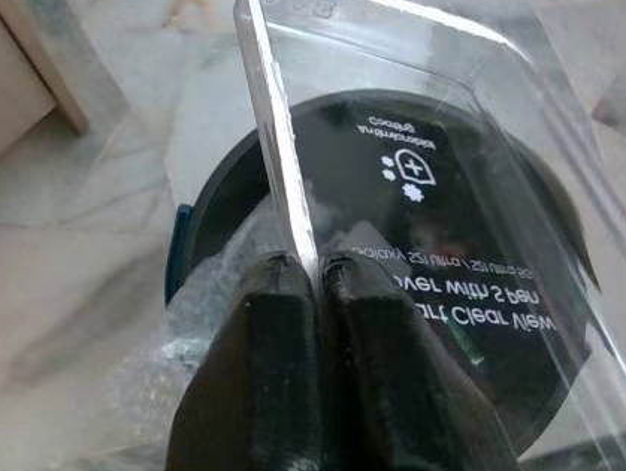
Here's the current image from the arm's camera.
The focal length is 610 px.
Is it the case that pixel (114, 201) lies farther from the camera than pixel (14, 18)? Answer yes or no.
yes

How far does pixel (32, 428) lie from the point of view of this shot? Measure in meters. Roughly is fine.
0.62 m

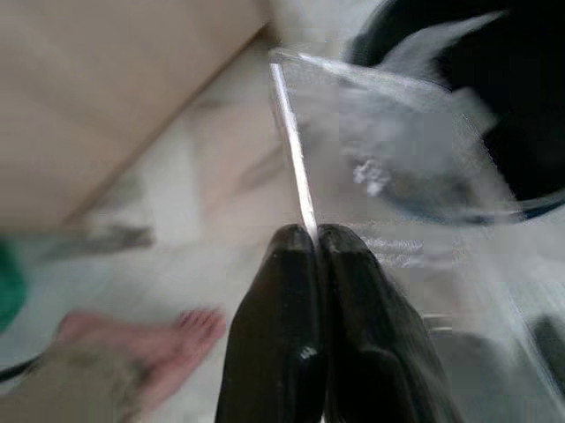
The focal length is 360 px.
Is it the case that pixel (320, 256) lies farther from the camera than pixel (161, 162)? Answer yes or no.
no

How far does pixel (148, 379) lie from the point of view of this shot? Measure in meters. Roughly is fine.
0.58 m

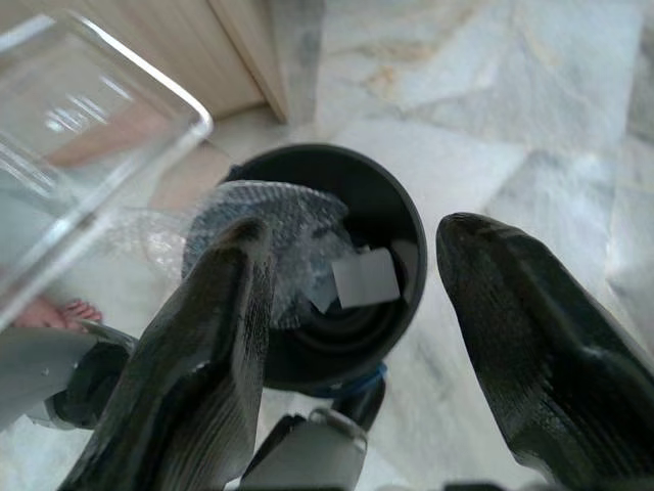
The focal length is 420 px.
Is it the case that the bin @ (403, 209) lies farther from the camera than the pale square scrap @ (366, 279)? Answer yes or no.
no

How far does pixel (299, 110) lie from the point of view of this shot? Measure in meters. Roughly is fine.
0.84 m

